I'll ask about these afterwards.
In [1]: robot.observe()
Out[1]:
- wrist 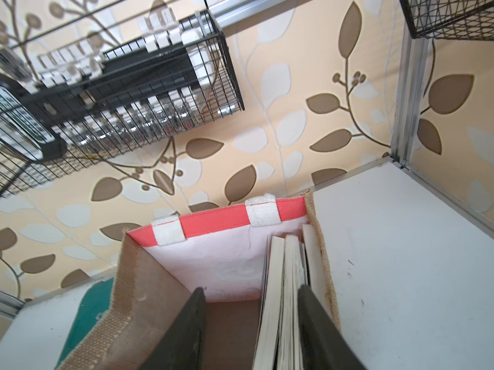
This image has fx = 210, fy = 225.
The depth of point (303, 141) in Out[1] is 50 centimeters.
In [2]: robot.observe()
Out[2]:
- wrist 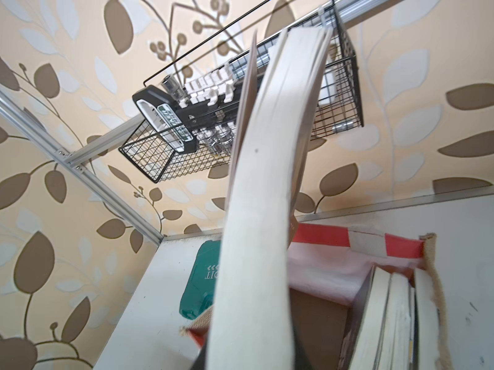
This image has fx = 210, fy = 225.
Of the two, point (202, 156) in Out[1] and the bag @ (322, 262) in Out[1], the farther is point (202, 156) in Out[1].
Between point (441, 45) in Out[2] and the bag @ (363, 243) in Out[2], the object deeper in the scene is point (441, 45) in Out[2].
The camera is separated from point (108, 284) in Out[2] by 74 centimeters.
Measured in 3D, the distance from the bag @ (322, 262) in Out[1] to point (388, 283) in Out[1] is 25 centimeters.
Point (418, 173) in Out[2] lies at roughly 45 centimeters from the camera.
